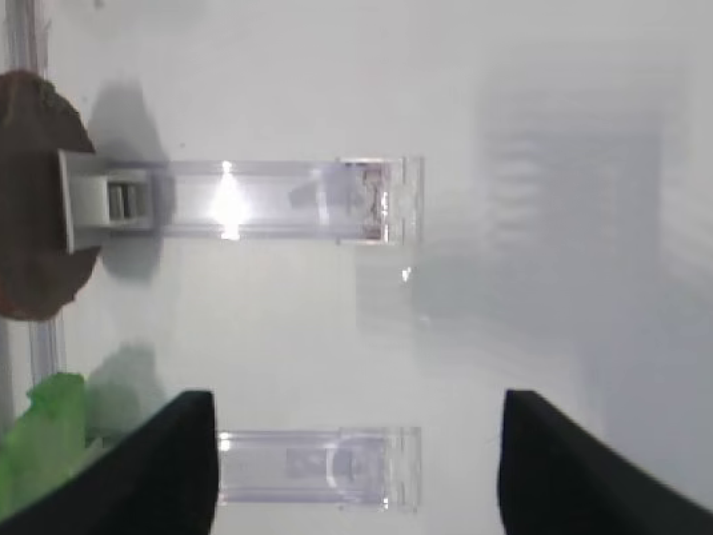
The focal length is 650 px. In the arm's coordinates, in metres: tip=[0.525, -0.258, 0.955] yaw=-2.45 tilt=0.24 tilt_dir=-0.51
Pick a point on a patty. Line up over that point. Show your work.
Patty: pixel (9, 195)
Going straight down, the gripper lands at: (390, 298)
Error right in the picture ≈ -0.122 m
Error up in the picture ≈ 0.044 m
Picture right, in the arm's axes = (cos(yaw), sin(yaw)) = (cos(-2.45), sin(-2.45)) = (-0.770, -0.638)
Picture up, in the arm's axes = (-sin(yaw), cos(yaw)) = (0.638, -0.770)
Move = error right × picture right + error up × picture up = -0.122 × (-0.770, -0.638) + 0.044 × (0.638, -0.770) = (0.122, 0.044) m
Target = tip + move = (0.525, -0.258) + (0.122, 0.044) = (0.647, -0.214) m
Distance to move = √(0.122² + 0.044²) = 0.130 m
Lined up already (within 0.02 m)? 0.130 ≥ 0.02, so no
